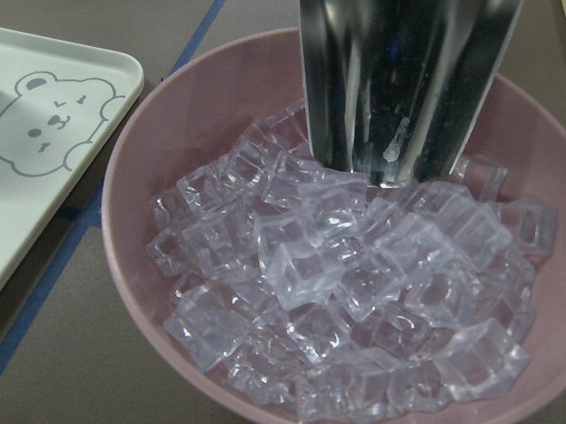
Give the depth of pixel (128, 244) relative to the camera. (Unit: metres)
0.160 metres.
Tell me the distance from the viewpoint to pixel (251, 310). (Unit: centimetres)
17.5 centimetres.
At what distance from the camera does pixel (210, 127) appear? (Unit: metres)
0.221 metres.
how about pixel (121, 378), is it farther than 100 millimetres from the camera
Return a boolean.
True
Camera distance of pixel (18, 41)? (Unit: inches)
13.7 inches.
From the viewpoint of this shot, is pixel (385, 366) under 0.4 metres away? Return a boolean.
True
